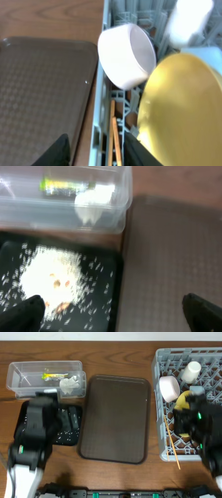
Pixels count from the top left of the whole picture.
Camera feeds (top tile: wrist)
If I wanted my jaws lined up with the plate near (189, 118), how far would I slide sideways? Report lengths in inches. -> right: 4.4 inches
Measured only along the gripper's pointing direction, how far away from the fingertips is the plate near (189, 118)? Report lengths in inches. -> 3.3 inches
